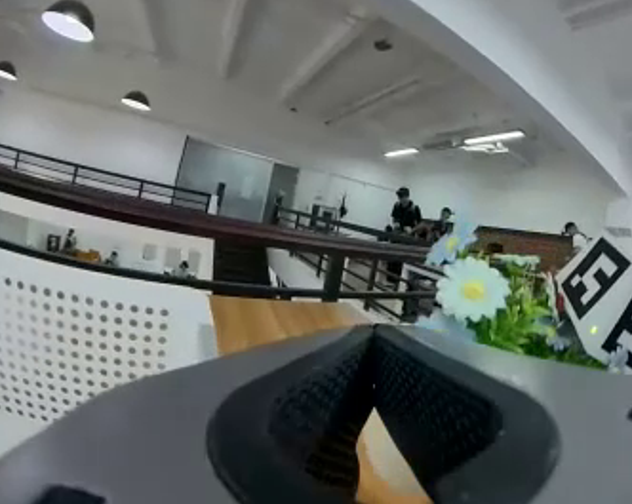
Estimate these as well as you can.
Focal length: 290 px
The distance between the lens and the surface at x=476, y=19 is 1.17 m.
The distance between the lens and the surface at x=526, y=183 is 4.39 m.
The distance between the lens and the surface at x=610, y=69 is 1.87 m.
The distance between the lens and the surface at x=585, y=105 is 1.88 m.
The distance between the lens and the surface at x=471, y=69 is 1.37 m.
